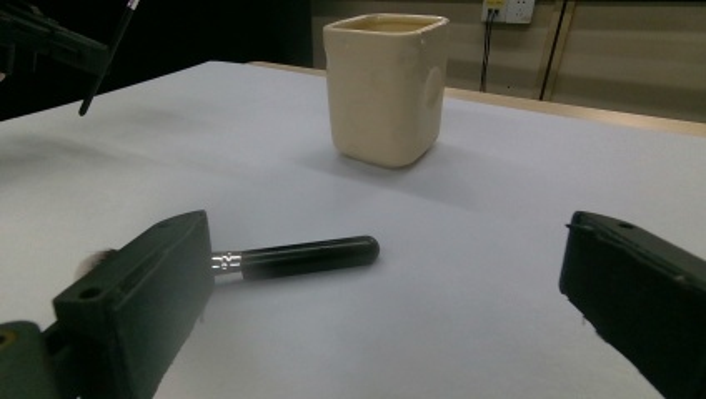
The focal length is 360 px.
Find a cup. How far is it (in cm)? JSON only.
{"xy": [385, 49], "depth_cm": 24.8}
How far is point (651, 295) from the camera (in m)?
0.067
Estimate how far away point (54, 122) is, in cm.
44.1
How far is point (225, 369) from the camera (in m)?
0.165
